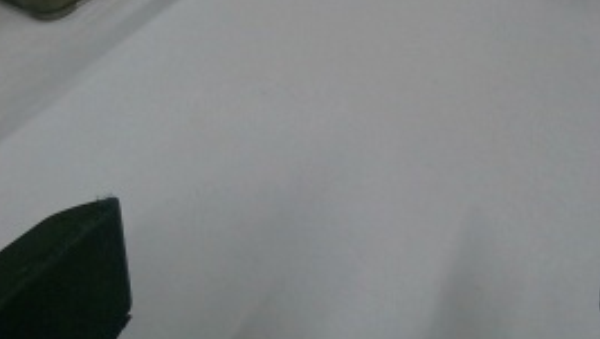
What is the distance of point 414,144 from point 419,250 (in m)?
0.044

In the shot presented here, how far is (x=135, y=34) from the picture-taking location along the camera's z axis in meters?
0.207

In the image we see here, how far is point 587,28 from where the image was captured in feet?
0.754

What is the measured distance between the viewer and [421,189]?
16.4 cm

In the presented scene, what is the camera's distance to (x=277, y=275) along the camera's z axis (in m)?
0.142

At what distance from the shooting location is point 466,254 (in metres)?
0.149

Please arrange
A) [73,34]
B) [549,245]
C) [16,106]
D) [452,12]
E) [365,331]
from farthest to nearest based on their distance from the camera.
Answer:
[452,12], [73,34], [16,106], [549,245], [365,331]

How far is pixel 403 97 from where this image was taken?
0.629 ft

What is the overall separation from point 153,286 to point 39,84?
0.321ft

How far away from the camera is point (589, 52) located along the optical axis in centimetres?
21.7

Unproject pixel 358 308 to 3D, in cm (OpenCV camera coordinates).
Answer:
(1.7, 3.9, 13.6)

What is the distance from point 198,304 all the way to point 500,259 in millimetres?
92

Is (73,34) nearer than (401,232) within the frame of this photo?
No

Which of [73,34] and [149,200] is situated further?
[73,34]

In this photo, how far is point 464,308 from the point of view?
13.8 cm

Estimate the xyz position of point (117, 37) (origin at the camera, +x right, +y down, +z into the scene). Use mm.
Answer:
(-74, -54, 205)

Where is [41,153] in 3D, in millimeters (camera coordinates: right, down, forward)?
(-86, -5, 165)

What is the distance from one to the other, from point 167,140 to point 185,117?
12 mm

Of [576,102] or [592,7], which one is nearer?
[576,102]

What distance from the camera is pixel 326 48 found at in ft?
0.684

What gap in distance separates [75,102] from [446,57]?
0.149m

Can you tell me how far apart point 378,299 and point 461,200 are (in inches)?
1.88

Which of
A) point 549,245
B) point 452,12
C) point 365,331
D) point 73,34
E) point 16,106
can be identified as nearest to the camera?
point 365,331
